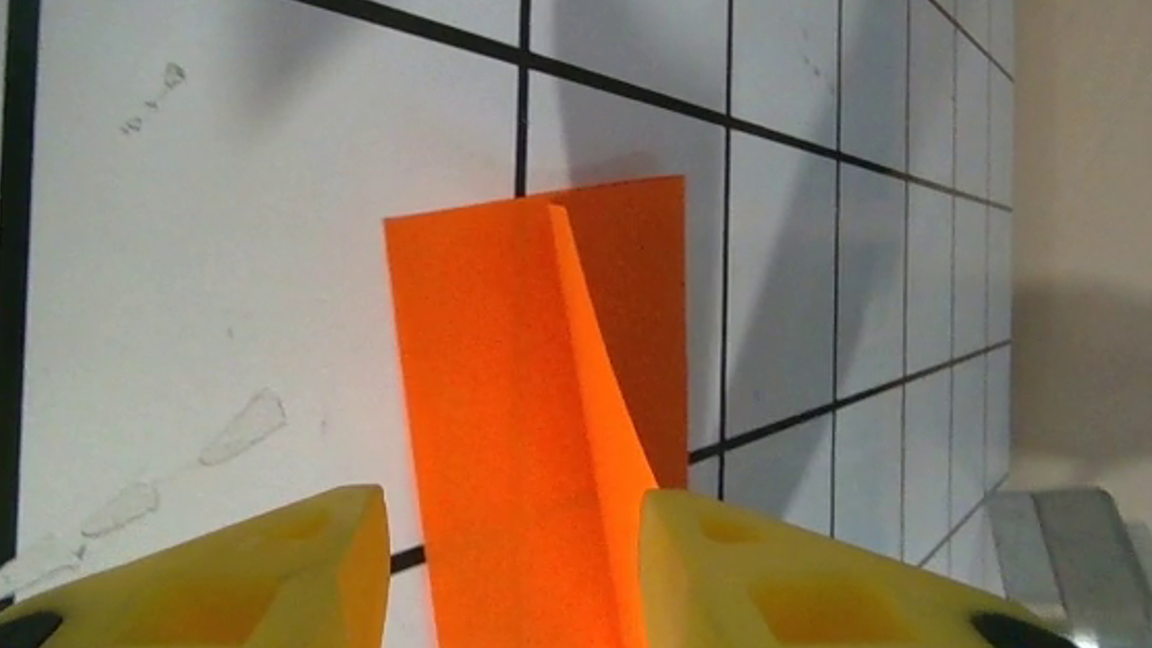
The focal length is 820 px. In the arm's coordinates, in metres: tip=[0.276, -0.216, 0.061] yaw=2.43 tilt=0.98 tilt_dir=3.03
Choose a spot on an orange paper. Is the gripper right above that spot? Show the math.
Orange paper: pixel (540, 306)
Spot straight below the gripper: (246, 455)
Error right in the image ≈ 0.072 m
Error up in the image ≈ 0.020 m
Image right, in the arm's axes = (cos(yaw), sin(yaw)) = (cos(2.43), sin(2.43)) = (-0.757, 0.653)
Image up, in the arm's axes = (-sin(yaw), cos(yaw)) = (-0.653, -0.757)
Move = error right × image right + error up × image up = 0.072 × (-0.757, 0.653) + 0.020 × (-0.653, -0.757) = (-0.068, 0.032) m
Target = tip + move = (0.276, -0.216) + (-0.068, 0.032) = (0.208, -0.184) m
Distance to move = √((-0.068)² + 0.032²) = 0.075 m
Lined up (within 0.02 m)? 0.075 ≥ 0.02, so no
